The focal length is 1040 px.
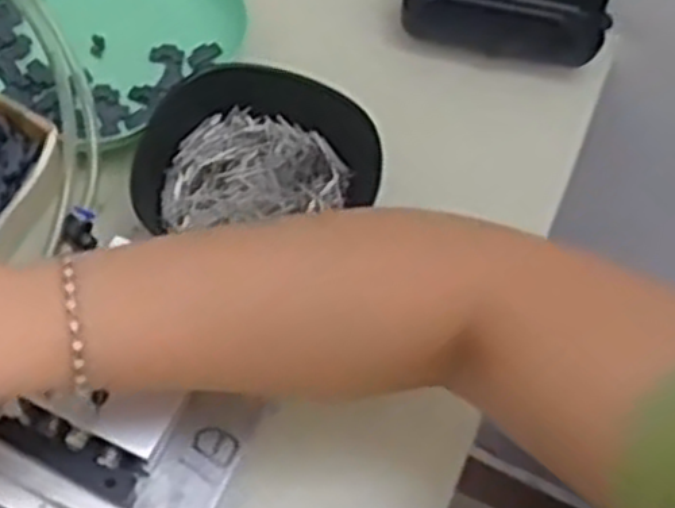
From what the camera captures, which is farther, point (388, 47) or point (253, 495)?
point (388, 47)

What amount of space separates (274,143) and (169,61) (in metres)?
0.08

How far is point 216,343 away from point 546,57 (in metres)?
0.27

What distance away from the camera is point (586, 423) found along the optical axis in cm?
36.2

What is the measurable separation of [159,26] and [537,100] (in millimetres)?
205

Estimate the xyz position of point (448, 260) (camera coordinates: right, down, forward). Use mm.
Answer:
(40, 2, 382)

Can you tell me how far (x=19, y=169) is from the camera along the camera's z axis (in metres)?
0.47

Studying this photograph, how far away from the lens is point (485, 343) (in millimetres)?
373

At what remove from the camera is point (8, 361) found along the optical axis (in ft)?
1.16

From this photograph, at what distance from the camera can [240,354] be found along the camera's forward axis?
395mm

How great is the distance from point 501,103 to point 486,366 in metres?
0.23

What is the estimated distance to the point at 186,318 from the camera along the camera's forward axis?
39.0cm

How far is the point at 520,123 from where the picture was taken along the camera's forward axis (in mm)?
568

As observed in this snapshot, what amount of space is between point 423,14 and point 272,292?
0.24m

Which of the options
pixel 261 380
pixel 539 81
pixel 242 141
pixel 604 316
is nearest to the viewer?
pixel 604 316

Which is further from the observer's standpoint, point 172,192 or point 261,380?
point 172,192

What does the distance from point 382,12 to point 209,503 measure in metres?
0.27

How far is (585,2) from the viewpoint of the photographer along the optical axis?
0.55 metres

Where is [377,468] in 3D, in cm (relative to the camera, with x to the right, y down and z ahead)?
(1.6, 9.0, 45.2)

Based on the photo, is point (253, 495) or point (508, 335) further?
point (253, 495)

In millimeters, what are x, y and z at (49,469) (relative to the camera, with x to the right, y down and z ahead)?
(-114, 85, 411)

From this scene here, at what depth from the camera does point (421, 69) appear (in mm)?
565

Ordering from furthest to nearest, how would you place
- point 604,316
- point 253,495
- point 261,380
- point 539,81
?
point 539,81, point 253,495, point 261,380, point 604,316
